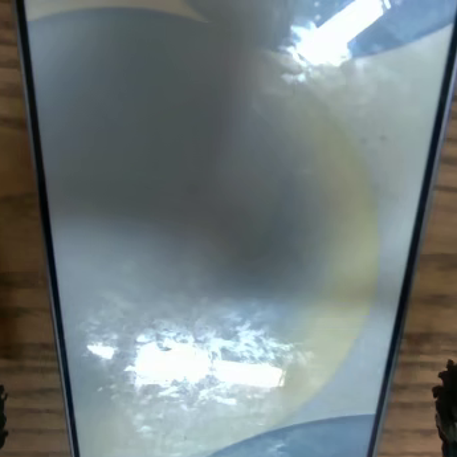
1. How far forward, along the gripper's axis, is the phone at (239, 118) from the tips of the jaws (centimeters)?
0.7 cm
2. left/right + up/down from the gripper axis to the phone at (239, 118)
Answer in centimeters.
right by 0.6 cm, up by 5.8 cm
